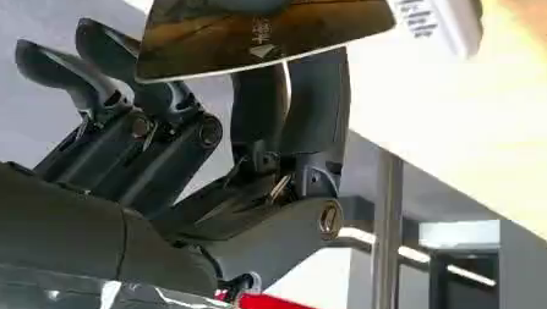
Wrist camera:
Give me the range from the camera to the spot at 483,233. [cm]

348 centimeters

How much distance lies between the spot at 370,78 and the spot at 488,77, point to point, in cm?

6 centimeters

does the spot at 546,269 sit closer to the lens than the spot at 400,40 does
(Y/N)

N

Given the spot at 531,121 and the spot at 488,77, return the one closer to the camera.

The spot at 488,77

What's the camera's distance to the spot at 370,78, in cm?

27 centimeters

Camera distance of the spot at 428,109, in cm?

30 centimeters

